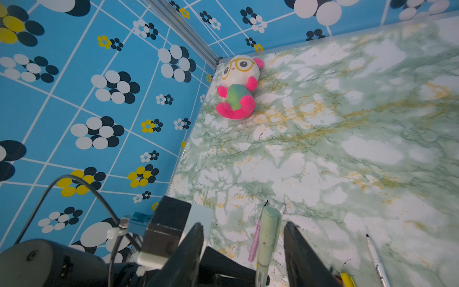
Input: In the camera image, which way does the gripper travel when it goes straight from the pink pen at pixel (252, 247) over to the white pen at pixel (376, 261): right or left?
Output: right
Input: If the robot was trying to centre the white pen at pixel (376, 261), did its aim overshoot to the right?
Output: no
